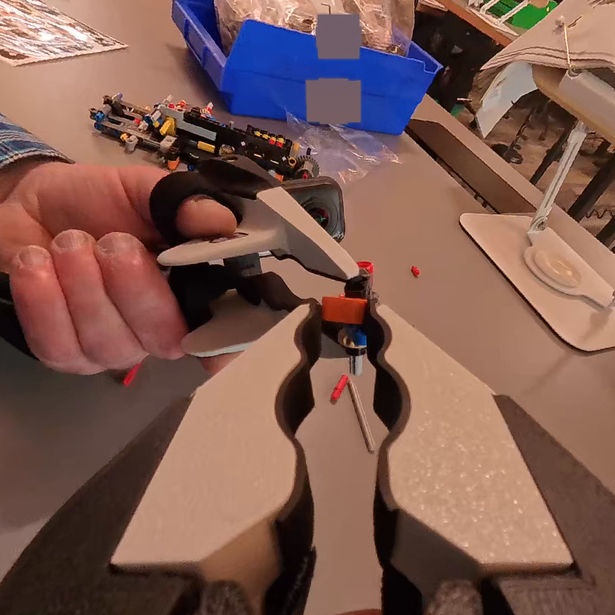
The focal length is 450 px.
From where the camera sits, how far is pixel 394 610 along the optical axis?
209mm

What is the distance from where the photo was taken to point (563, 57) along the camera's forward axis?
43.9 centimetres

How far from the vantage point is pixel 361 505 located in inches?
9.80

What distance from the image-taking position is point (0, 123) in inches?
10.41

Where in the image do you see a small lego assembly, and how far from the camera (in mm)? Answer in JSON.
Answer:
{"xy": [347, 316], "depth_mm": 146}

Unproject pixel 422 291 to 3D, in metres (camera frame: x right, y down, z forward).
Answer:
(0.113, -0.012, 0.421)

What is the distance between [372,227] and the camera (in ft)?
1.570

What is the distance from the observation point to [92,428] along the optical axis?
9.67 inches

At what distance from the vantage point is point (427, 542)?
6.3 cm

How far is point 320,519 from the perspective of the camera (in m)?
0.238

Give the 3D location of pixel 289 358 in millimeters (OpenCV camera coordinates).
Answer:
(-3, 13, 106)

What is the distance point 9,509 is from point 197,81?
54.8cm

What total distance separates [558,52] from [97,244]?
476mm

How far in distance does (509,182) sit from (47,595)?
0.764 m
